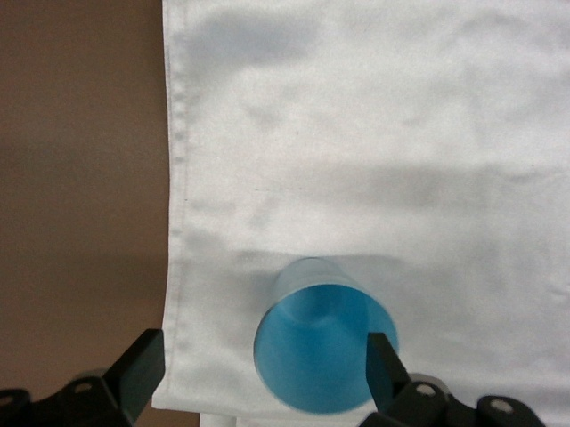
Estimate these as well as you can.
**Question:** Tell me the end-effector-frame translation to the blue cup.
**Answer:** Right by 14 mm, then down by 37 mm, then forward by 46 mm

